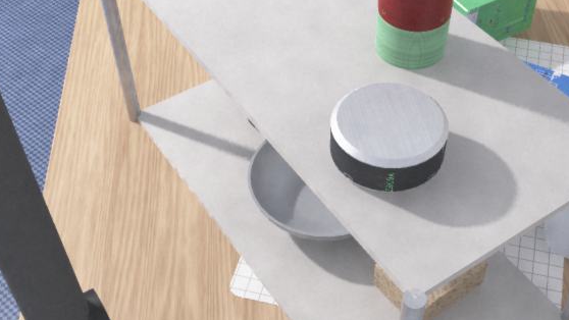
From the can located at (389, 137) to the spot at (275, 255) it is 29.9 cm.
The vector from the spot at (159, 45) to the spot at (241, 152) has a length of 22.9 cm.
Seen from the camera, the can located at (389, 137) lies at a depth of 56.5 cm.
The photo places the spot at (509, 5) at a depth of 101.3 cm.
